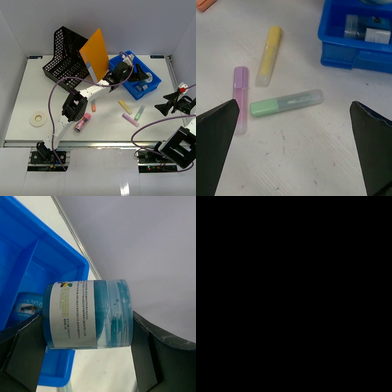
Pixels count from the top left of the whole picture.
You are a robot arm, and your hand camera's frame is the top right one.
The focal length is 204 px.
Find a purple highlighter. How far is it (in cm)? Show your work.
Pixel: (240, 99)
Edges: (239, 135), (241, 67)
Span in the image = sqrt((241 - 239)^2 + (135 - 67)^2) = 68 px
True span ≈ 11.6 cm
Depth = focal length * true span / span in the image = 204 * 11.6 / 68 = 34.8 cm
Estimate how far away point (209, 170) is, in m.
0.10
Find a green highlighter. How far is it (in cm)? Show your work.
Pixel: (286, 103)
Edges: (250, 111), (323, 95)
Span in the image = sqrt((323 - 250)^2 + (111 - 95)^2) = 75 px
True span ≈ 11.9 cm
Depth = focal length * true span / span in the image = 204 * 11.9 / 75 = 32.4 cm
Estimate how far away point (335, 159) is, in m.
0.30
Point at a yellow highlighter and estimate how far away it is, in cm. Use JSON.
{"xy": [269, 54], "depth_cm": 36.2}
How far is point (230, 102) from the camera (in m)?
0.14
